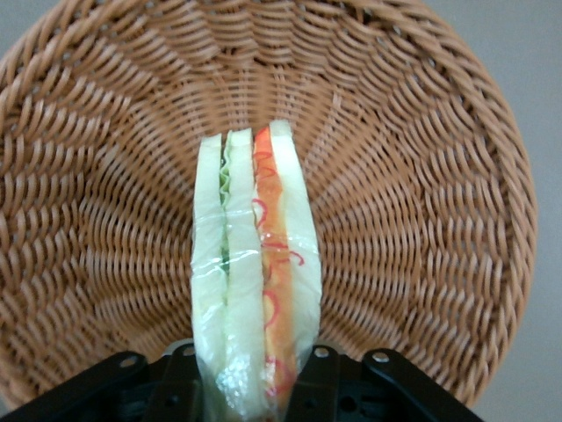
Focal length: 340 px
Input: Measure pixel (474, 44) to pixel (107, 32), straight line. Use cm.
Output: 20.5 cm.
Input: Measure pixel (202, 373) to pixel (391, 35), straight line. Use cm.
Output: 16.4 cm.
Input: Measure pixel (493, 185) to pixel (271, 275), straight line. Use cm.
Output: 13.1 cm.
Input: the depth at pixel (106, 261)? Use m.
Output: 0.207 m.
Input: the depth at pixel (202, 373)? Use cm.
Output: 10.6 cm.
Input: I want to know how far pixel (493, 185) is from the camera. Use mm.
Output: 176 mm.
